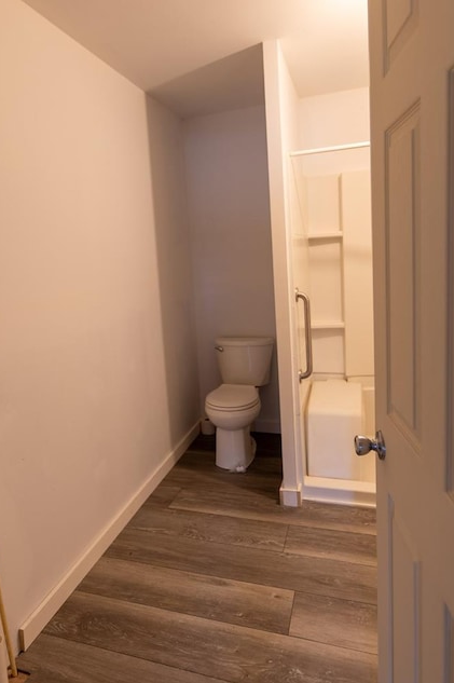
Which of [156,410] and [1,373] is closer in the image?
[1,373]

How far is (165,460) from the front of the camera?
115 inches

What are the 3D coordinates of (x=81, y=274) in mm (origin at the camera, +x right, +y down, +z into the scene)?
(-693, -323, 1972)

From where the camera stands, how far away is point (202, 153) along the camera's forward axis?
3239 mm

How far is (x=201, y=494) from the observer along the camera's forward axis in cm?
268

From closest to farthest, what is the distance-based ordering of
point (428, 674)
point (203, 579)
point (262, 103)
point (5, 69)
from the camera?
point (428, 674)
point (5, 69)
point (203, 579)
point (262, 103)

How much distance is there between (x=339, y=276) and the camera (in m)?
3.06

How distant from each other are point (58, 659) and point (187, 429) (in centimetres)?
182

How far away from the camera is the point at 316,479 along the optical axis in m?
2.61

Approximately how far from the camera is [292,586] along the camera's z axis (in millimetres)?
1960

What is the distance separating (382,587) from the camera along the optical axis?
1195 mm

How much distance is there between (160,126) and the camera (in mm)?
2837

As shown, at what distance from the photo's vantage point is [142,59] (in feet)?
7.13

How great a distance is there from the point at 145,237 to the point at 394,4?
197cm

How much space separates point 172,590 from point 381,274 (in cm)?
165

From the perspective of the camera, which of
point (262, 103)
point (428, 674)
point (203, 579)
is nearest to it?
point (428, 674)

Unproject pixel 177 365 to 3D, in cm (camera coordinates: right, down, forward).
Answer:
(-37, 16, 315)

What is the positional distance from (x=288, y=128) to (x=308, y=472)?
6.61ft

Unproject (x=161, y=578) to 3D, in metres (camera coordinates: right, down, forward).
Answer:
(-0.31, 1.06, 2.01)

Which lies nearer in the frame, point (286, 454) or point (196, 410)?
point (286, 454)

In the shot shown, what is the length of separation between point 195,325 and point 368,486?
5.61 feet

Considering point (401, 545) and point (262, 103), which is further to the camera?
point (262, 103)

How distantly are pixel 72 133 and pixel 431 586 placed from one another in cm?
205
